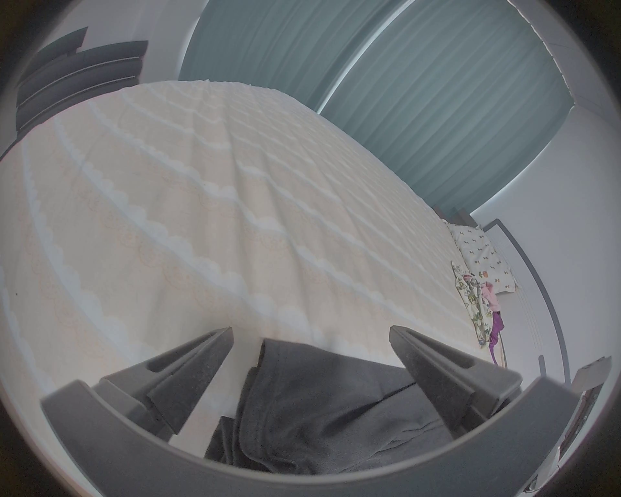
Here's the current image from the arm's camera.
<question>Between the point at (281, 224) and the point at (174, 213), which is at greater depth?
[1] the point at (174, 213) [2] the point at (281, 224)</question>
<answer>[2] the point at (281, 224)</answer>
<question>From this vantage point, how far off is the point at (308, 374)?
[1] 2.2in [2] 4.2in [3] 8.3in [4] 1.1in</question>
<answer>[2] 4.2in</answer>
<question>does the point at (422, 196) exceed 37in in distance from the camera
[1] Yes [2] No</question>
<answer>[1] Yes</answer>
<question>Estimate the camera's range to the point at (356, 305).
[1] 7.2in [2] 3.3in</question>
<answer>[1] 7.2in</answer>
